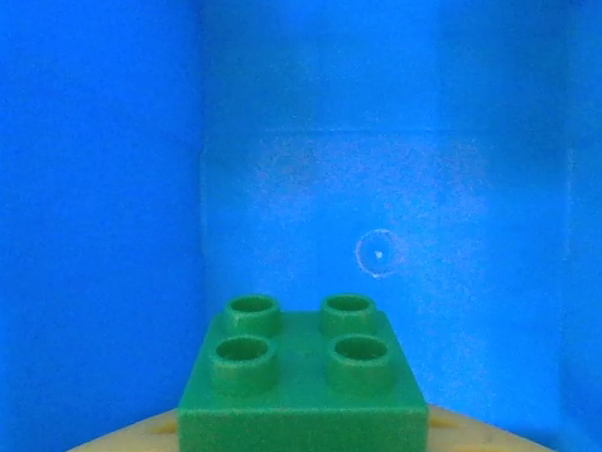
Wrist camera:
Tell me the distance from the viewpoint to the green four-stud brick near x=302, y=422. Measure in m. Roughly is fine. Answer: 0.06
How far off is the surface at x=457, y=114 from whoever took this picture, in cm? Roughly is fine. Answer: 17
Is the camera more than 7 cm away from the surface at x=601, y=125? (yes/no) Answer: Yes.
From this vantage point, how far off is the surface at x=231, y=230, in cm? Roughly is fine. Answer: 18
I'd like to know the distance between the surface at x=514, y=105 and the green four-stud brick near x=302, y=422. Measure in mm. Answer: 145
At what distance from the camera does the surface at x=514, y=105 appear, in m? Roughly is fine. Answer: 0.17
